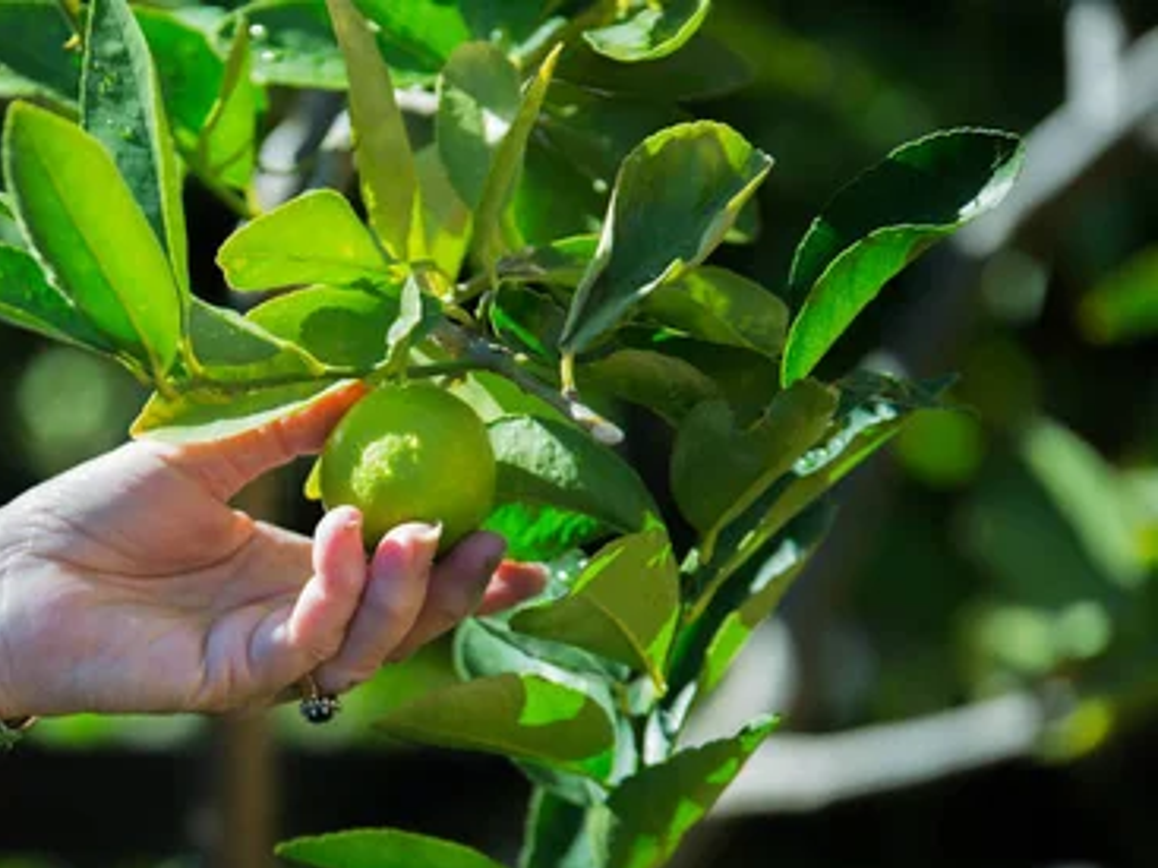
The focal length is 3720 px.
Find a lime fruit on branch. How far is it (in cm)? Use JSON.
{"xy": [411, 462], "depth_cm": 94.2}
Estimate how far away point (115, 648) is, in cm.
105.8
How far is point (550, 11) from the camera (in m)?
1.02
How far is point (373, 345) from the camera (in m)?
0.96
